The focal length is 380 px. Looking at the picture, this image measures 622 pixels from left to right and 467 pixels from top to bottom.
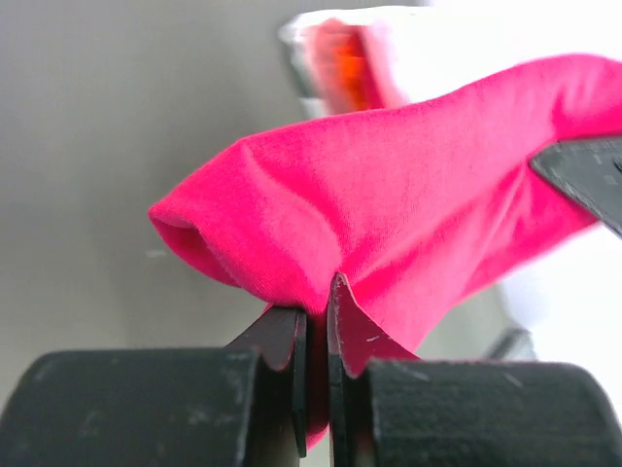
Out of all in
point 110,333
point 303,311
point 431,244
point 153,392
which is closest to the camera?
point 153,392

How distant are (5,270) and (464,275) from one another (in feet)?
0.875

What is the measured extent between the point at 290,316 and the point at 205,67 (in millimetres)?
310

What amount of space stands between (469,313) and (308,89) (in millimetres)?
409

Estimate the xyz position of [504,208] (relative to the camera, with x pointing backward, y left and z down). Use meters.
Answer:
(-0.194, -0.097, -0.013)

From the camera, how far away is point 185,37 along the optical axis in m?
0.331

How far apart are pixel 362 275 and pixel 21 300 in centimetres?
21.8

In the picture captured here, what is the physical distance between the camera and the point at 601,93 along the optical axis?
180 mm

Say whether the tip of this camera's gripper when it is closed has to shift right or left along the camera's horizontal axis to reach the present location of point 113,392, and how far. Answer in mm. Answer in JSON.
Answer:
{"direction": "left", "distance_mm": 18}

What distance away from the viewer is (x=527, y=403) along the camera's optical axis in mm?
31

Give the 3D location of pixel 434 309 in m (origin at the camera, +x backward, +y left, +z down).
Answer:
(-0.179, -0.056, 0.036)

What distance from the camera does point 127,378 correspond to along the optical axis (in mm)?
33

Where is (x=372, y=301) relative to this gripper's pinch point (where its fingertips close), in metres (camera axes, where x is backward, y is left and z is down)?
(-0.008, -0.023, 0.009)

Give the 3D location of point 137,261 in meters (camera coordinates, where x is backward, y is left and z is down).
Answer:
(-0.279, 0.132, 0.020)

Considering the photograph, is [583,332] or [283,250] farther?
[583,332]

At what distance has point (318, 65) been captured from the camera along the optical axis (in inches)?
15.44

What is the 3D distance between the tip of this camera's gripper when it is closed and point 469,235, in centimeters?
8.4

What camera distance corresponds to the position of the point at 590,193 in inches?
7.43

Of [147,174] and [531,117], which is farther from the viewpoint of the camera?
[147,174]

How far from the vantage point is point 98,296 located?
26.0cm

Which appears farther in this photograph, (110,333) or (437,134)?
(110,333)

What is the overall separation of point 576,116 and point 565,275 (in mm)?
528

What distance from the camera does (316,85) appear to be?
0.396 metres

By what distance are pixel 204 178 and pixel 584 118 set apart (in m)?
0.183

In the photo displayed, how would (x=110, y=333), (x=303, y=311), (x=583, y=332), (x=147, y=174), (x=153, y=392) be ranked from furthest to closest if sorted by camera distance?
1. (x=583, y=332)
2. (x=147, y=174)
3. (x=110, y=333)
4. (x=303, y=311)
5. (x=153, y=392)

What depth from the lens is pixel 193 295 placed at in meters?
0.304

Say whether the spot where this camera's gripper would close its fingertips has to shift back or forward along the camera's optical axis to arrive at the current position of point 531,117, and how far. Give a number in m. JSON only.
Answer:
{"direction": "forward", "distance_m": 0.030}
